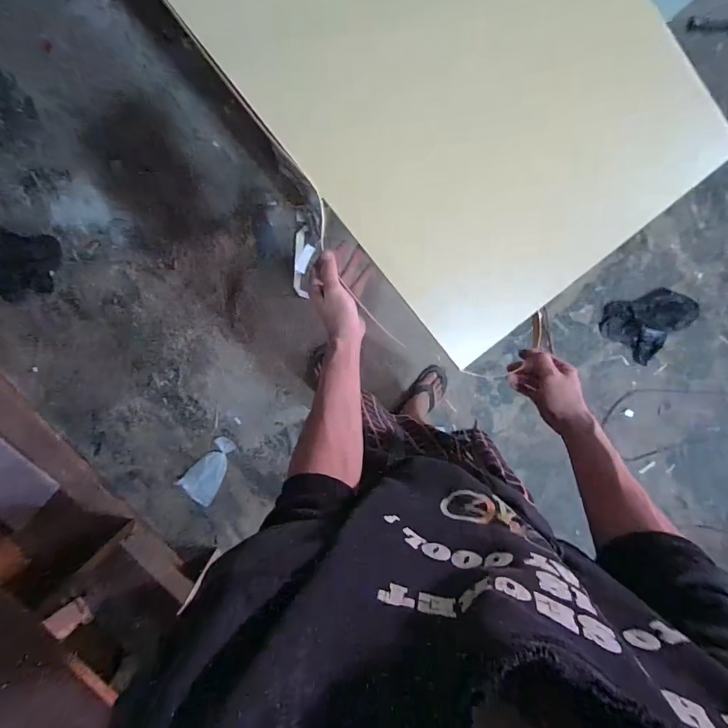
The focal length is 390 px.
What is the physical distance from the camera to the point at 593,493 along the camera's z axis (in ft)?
1.632

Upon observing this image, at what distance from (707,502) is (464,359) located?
158.4 centimetres

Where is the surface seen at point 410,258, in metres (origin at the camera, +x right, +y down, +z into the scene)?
(0.077, -0.176, 0.637)

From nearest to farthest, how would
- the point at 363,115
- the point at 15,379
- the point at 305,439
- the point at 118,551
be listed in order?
1. the point at 305,439
2. the point at 363,115
3. the point at 15,379
4. the point at 118,551

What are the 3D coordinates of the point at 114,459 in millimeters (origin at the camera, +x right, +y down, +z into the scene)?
(-941, 356, 1463)

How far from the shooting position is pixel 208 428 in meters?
1.451

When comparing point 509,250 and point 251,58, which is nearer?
point 251,58

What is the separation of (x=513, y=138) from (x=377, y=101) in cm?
21.2

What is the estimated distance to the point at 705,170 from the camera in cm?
56.3

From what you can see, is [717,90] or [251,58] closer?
[251,58]

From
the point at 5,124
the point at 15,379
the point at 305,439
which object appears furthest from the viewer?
the point at 15,379

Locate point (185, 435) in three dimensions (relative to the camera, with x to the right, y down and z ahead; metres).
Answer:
(-0.668, 0.266, 1.454)

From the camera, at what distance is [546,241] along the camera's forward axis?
0.602 metres

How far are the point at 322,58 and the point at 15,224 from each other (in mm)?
1301

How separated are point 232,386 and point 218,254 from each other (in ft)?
1.573

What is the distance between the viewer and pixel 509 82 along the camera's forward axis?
543 mm

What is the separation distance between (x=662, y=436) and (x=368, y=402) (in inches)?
51.05

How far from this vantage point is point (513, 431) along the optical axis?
4.793 feet

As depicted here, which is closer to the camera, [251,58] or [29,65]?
[251,58]

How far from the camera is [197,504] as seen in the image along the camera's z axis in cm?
146.5

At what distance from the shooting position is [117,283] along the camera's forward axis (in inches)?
53.51

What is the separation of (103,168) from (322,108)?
3.894 ft

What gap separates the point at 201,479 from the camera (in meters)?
1.449
